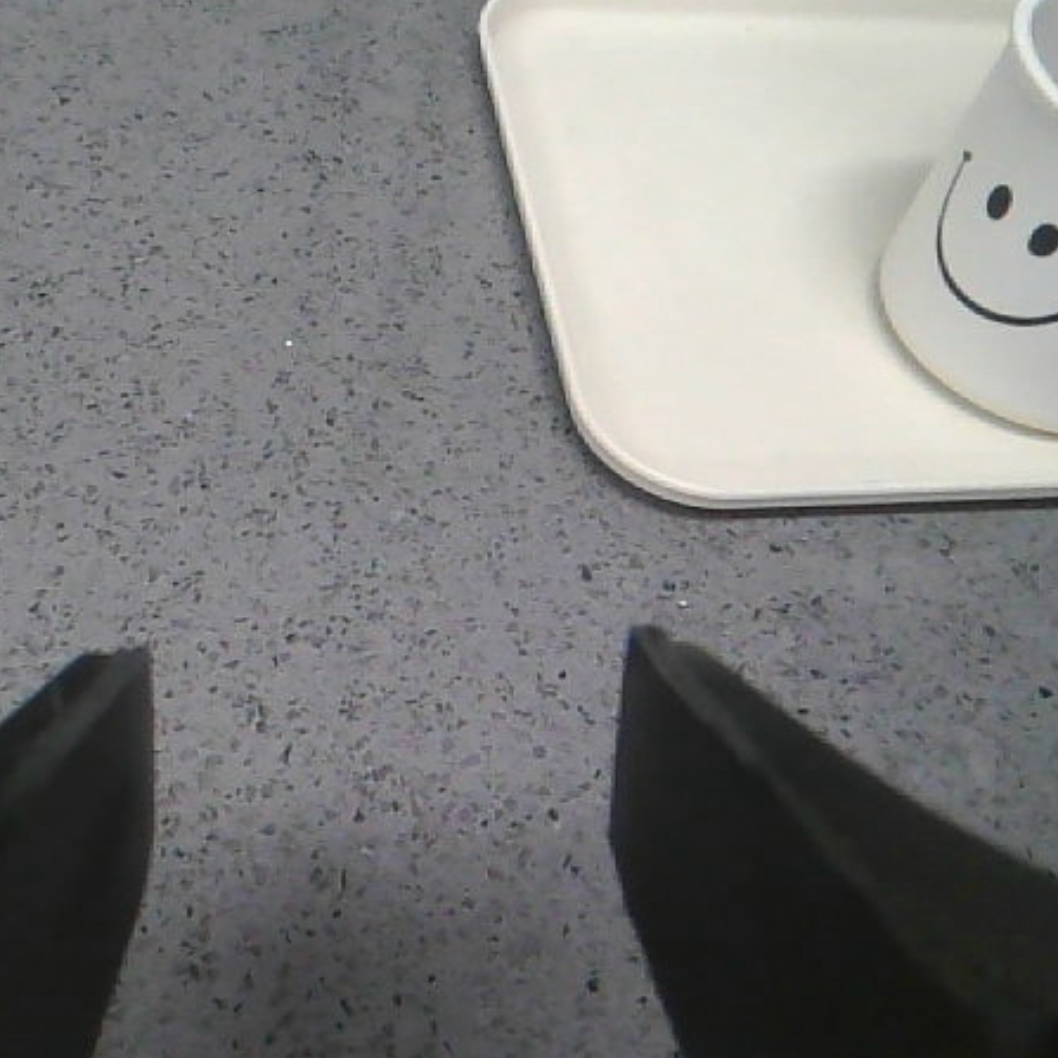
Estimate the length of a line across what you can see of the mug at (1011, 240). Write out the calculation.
Real size ≈ 10.3 cm
Opposite edges: (1011, 22), (1011, 420)
Size in the image = 420 − 22 = 398 px
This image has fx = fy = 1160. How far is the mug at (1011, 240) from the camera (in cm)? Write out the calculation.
Distance = focal length × real size / size in the image = 1160 × 10.3 / 398 = 30.0 cm
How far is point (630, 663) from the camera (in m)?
0.117
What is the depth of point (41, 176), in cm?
33.9
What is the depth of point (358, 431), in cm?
29.7
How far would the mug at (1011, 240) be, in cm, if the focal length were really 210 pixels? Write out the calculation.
Distance = focal length × real size / size in the image = 210 × 10.3 / 398 = 5.4 cm
